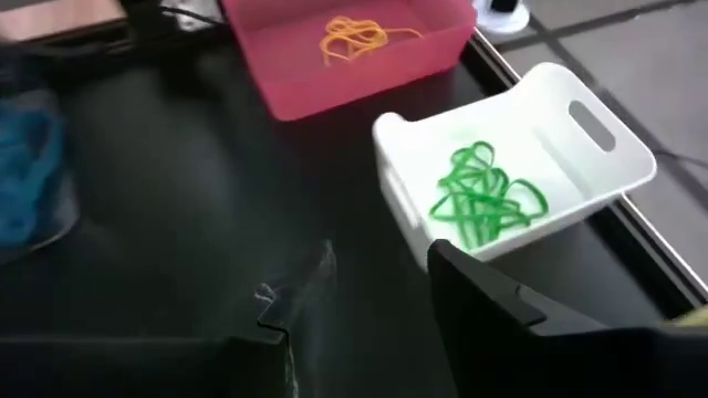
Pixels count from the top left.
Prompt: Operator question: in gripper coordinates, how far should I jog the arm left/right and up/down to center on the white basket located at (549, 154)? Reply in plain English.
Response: Go 7.5 inches to the right and 1.2 inches down.

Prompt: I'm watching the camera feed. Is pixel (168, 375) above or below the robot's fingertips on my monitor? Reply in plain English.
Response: In the picture, pixel (168, 375) is below the robot's fingertips.

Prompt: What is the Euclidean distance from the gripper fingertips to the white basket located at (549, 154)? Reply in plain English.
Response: My estimate: 12.8 inches.

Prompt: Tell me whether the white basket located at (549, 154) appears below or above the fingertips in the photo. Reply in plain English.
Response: In the photo, the white basket located at (549, 154) is above the fingertips.

